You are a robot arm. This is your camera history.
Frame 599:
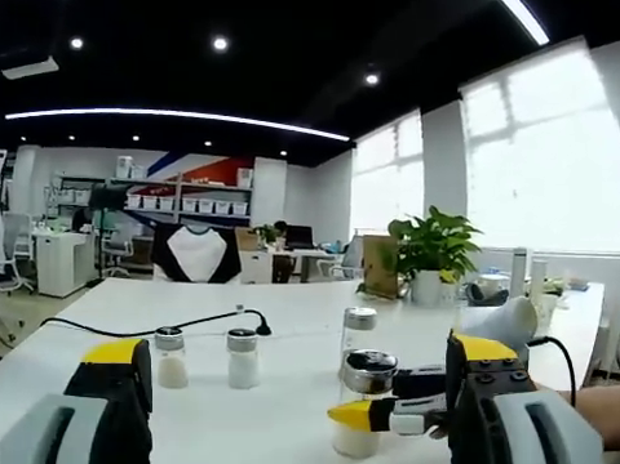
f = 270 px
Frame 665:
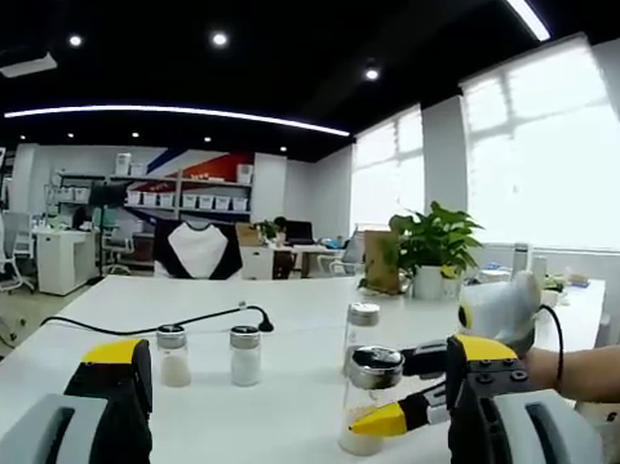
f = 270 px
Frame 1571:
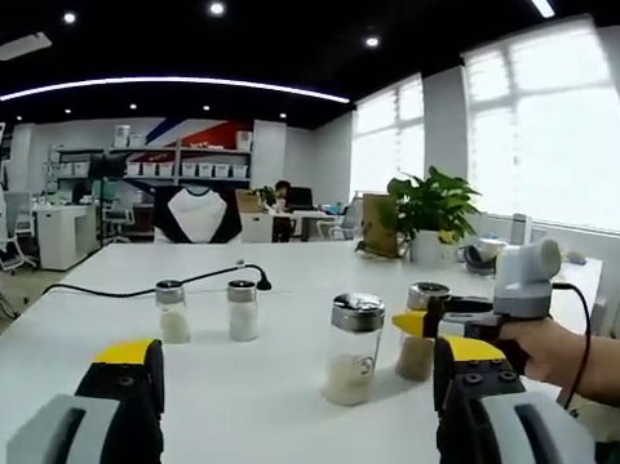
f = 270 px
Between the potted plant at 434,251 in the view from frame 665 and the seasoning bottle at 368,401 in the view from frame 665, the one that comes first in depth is the seasoning bottle.
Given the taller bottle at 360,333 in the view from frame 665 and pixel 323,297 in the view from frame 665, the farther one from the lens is pixel 323,297 in the view from frame 665.
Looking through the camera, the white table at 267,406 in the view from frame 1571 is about 0.24 m away.
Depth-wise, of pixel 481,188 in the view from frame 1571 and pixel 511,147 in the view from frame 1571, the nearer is pixel 511,147 in the view from frame 1571.
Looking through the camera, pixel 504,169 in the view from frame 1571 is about 1.97 m away.
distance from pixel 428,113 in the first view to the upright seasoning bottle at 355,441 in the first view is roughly 3.39 m
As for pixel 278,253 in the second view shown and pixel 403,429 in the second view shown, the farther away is pixel 278,253 in the second view shown.
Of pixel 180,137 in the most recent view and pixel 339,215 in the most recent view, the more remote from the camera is pixel 180,137 in the most recent view.
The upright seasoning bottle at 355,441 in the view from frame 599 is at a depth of 0.22 m.
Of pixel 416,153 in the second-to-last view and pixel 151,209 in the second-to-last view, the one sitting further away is pixel 151,209 in the second-to-last view.
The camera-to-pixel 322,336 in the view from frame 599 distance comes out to 0.60 m.
